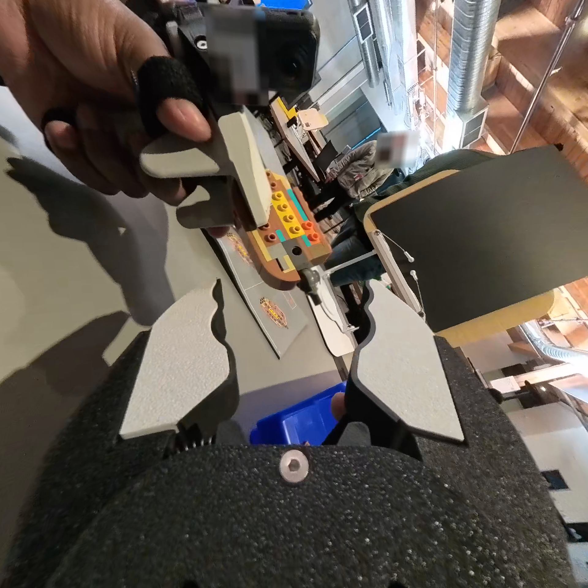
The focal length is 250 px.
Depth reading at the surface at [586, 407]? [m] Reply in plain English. It's roughly 4.374 m from the lens.
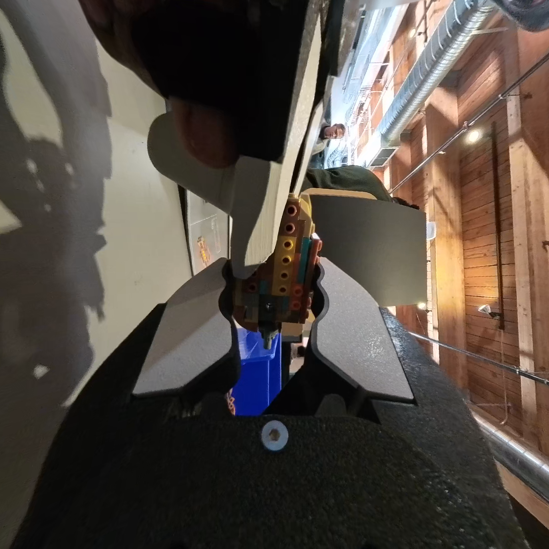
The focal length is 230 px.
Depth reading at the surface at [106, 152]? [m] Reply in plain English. It's roughly 0.147 m from the lens.
